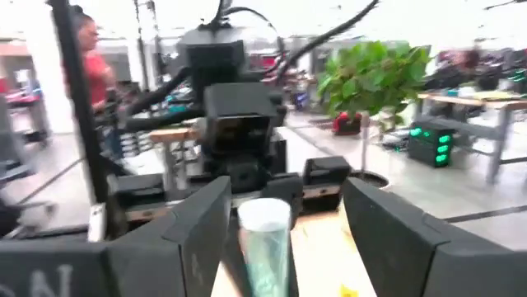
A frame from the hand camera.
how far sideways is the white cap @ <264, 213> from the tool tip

Left: 1.0 centimetres

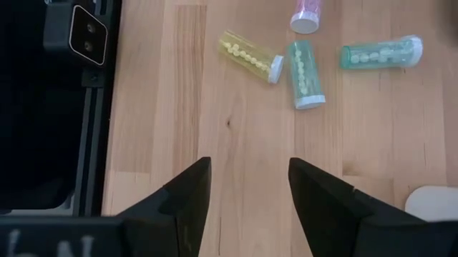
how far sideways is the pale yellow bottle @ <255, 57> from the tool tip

Right: 1.5 centimetres

